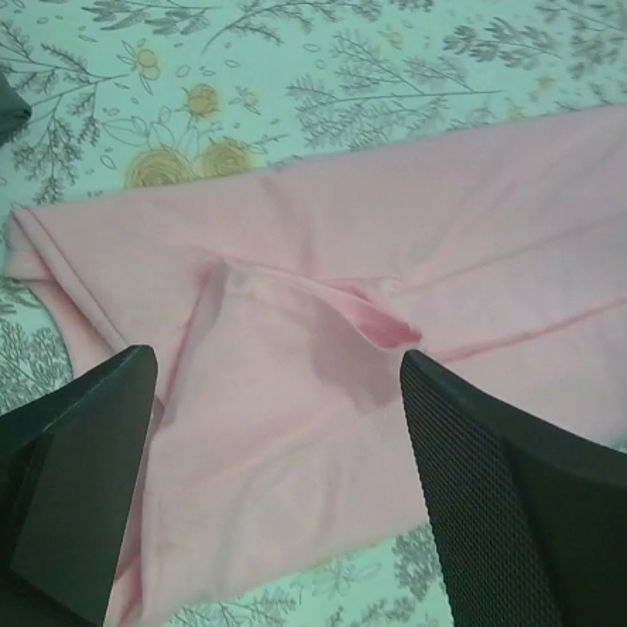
left or right for the pink cloth near [554, 253]
right
How far past the fingertips, in the pointing direction, is the pink cloth near [554, 253]?
~20.7 centimetres
